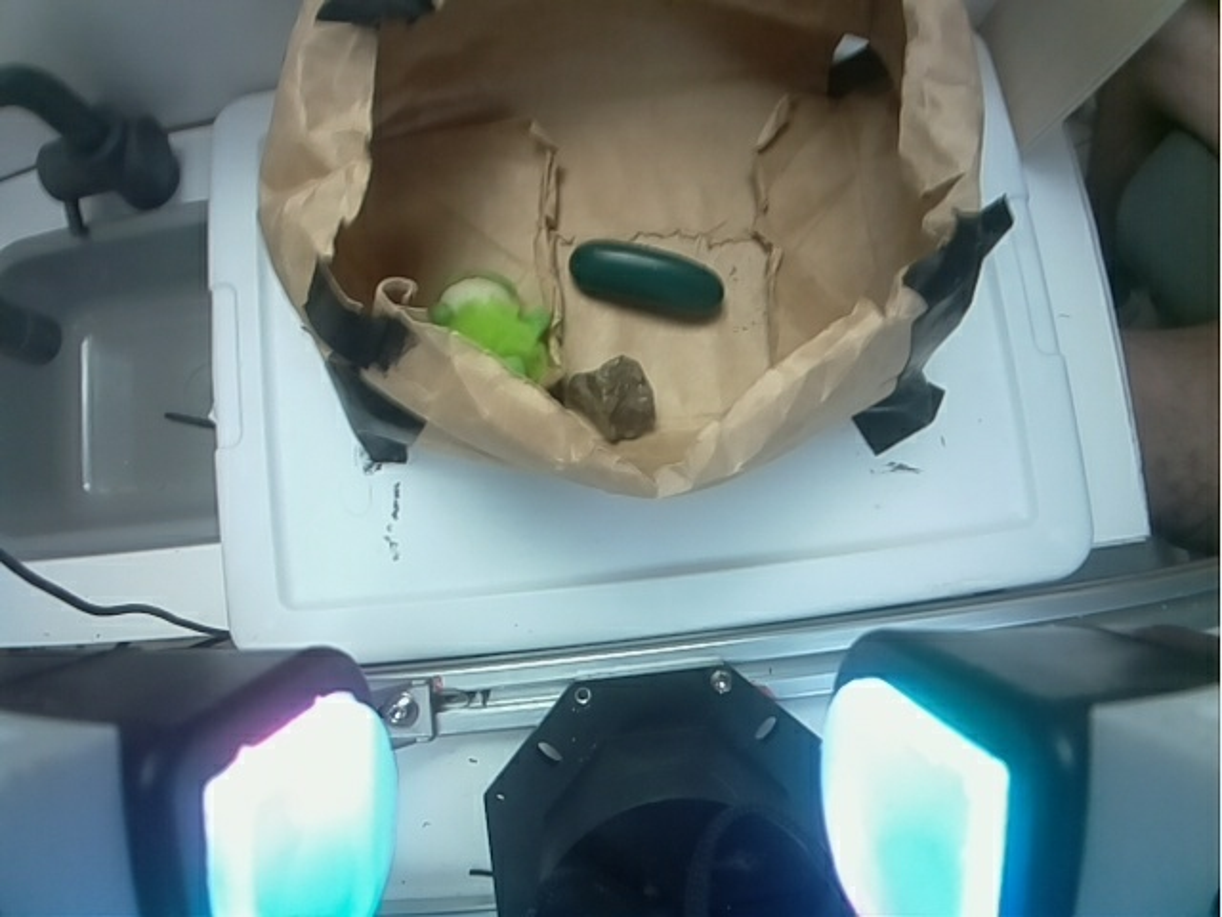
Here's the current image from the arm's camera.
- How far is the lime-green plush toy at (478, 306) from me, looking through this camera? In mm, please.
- 261 mm
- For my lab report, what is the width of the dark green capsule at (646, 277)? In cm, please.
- 2.7 cm
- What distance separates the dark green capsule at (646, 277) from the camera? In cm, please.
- 28.5 cm
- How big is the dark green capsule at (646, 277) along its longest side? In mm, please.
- 72 mm
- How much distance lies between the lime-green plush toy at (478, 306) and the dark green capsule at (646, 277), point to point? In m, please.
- 0.079 m
